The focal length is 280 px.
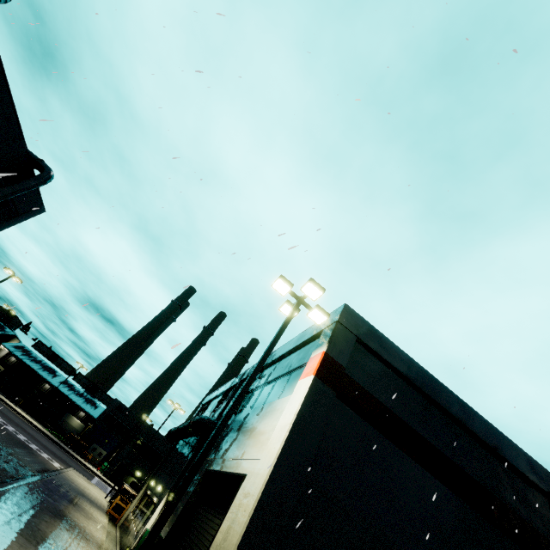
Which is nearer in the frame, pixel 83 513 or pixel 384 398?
pixel 384 398

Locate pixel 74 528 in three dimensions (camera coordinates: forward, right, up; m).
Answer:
(12.99, -9.48, -11.96)

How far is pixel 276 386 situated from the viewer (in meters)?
12.5

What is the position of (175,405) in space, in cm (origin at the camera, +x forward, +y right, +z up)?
(3212, -1160, -1521)

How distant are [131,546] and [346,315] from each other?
14934 mm

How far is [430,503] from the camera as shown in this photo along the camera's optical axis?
8633 millimetres

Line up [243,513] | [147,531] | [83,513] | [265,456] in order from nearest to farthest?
1. [243,513]
2. [265,456]
3. [147,531]
4. [83,513]

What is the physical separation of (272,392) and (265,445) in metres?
3.57

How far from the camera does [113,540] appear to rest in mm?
16562

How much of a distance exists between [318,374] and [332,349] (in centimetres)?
114

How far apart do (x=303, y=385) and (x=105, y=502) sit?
2840 cm

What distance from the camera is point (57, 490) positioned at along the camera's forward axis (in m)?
16.9

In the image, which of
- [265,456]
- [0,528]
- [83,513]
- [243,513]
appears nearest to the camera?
[243,513]

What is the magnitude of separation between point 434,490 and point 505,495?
3.64 meters

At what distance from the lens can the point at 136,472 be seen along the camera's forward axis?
46.7m

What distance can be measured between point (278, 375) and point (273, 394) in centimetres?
95

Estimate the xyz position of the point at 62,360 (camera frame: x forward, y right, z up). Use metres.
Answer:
(64.81, -50.13, -20.15)

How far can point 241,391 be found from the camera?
7.83 m

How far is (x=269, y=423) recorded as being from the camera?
9.77 m

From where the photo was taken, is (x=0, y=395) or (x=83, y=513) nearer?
(x=83, y=513)

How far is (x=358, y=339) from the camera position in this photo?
10.6 metres

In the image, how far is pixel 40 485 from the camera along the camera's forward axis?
15234 millimetres
